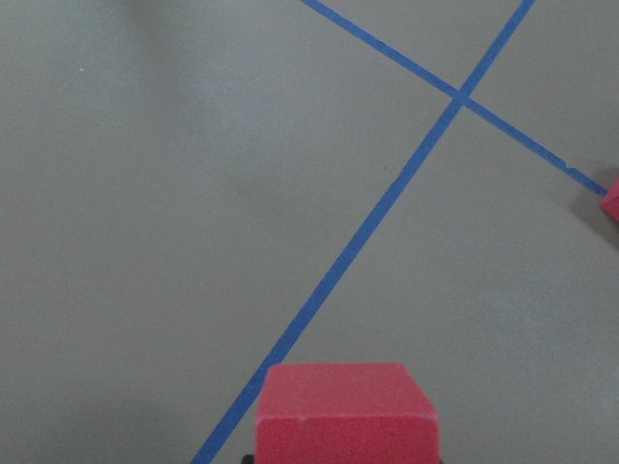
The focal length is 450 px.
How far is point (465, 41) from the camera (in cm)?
39.3
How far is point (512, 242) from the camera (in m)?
0.342
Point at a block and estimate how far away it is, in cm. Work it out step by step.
Position in the image: (323, 413)
Endpoints: (256, 413), (436, 413)
Size in the image = 436 - 256 = 180 px
True size ≈ 4.8 cm
Depth = focal length · true size / size in the image = 450 · 4.8 / 180 = 12.0 cm
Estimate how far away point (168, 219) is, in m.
0.314
